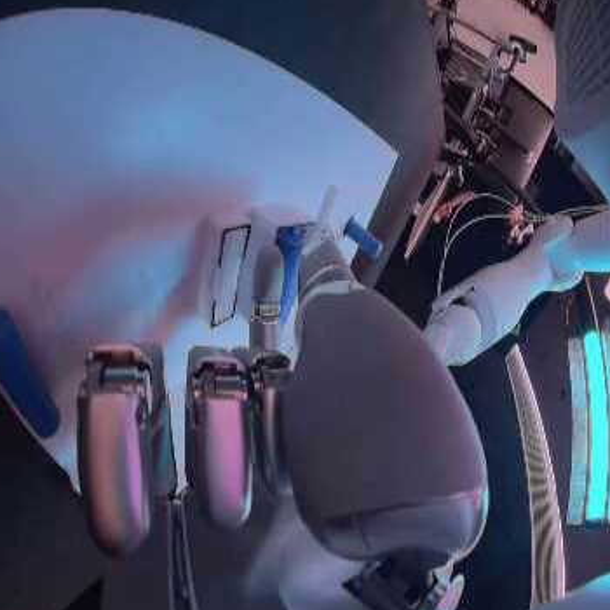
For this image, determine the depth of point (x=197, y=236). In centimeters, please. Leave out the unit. 10.8
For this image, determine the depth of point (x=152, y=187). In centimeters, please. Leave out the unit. 7.7
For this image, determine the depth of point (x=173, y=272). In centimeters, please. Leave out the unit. 10.6
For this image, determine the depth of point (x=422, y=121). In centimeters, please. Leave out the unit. 30.6
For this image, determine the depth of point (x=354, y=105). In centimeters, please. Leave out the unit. 15.5
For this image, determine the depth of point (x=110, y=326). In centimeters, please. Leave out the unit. 8.7
